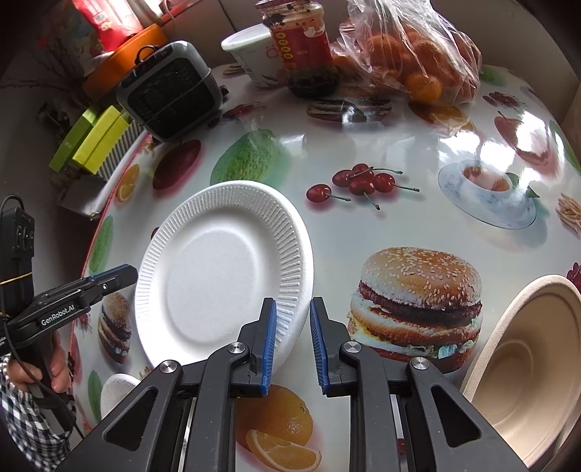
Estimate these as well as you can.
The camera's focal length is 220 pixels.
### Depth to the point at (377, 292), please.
Approximately 13.3 centimetres

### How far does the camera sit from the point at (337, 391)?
Approximately 6.5 centimetres

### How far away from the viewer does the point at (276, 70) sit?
Approximately 23.0 centimetres

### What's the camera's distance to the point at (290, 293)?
Approximately 13.1 centimetres

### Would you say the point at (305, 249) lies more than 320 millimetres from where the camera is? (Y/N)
N

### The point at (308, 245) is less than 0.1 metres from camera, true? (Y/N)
N

